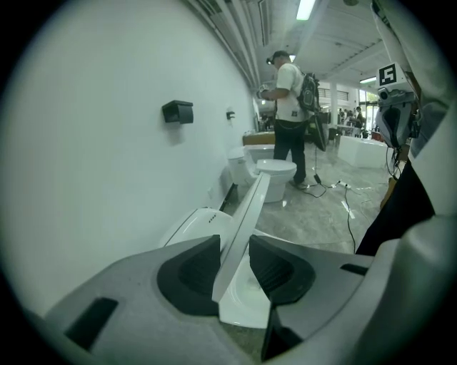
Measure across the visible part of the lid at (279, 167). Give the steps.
Real size ≈ 40.7 cm
Edges: (256, 166), (295, 168)
Size in pixels = √((295 - 256)² + (168 - 166)²) = 39 px
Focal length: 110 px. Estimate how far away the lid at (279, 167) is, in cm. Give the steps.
Distance = focal length × real size / size in pixels = 110 × 40.7 / 39 = 114.8 cm
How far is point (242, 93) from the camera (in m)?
2.48
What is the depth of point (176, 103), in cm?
45.5
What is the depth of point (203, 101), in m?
0.85
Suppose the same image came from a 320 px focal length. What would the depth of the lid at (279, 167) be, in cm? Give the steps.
Distance = focal length × real size / size in pixels = 320 × 40.7 / 39 = 333.9 cm
